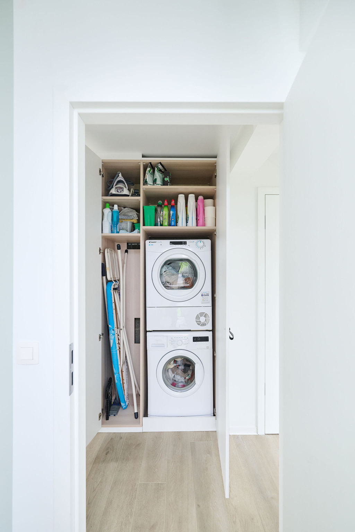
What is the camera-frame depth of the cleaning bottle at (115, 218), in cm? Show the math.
Edges: (115, 204), (115, 233)
Physical size across the view ≈ 26.0 cm
Size in pixels = 233 − 204 = 29 px
Focal length ≈ 290 px
Depth = focal length × physical size ÷ size in pixels = 290 × 26.0 ÷ 29 = 260.0 cm
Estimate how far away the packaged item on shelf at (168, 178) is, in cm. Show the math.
Edges: (167, 171), (167, 185)
Physical size across the view ≈ 13.2 cm
Size in pixels = 185 − 171 = 14 px
Depth = focal length × physical size ÷ size in pixels = 290 × 13.2 ÷ 14 = 273.4 cm
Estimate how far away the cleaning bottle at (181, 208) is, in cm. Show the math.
Edges: (181, 194), (181, 226)
Physical size across the view ≈ 28.9 cm
Size in pixels = 226 − 194 = 32 px
Depth = focal length × physical size ÷ size in pixels = 290 × 28.9 ÷ 32 = 261.9 cm
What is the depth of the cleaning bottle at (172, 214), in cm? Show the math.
Edges: (172, 198), (172, 226)
Physical size across the view ≈ 24.3 cm
Size in pixels = 226 − 198 = 28 px
Depth = focal length × physical size ÷ size in pixels = 290 × 24.3 ÷ 28 = 251.7 cm
